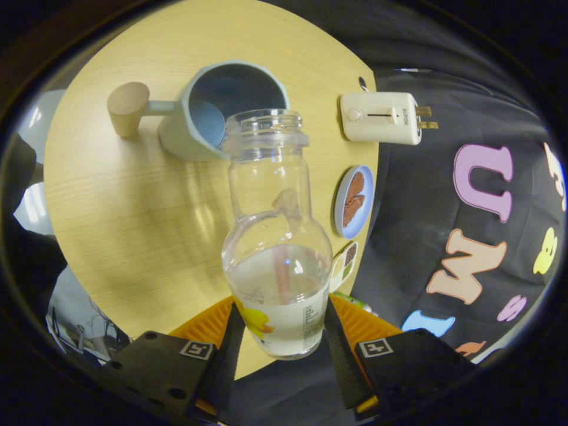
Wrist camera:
[INFO] distance from camera to the spot at pixel (386, 122): 30.4 centimetres
[INFO] the spot at pixel (188, 150) depth: 13.4 centimetres
[INFO] true distance the spot at pixel (386, 122) to the spot at pixel (141, 318): 57.6 centimetres
[INFO] measured depth of the spot at pixel (270, 135): 8.1 centimetres
[INFO] point-to-point distance the spot at pixel (261, 171)–the spot at pixel (444, 251): 85.4 centimetres
